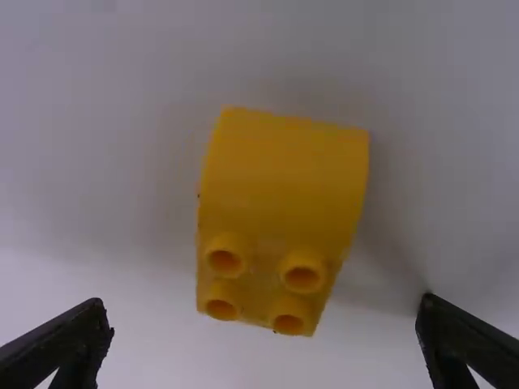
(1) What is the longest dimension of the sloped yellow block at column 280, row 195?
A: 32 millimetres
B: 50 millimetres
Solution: B
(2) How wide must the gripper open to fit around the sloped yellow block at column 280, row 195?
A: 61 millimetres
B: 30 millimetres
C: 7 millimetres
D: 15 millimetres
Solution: B
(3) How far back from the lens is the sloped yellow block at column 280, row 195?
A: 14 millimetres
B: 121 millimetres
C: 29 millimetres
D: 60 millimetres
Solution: D
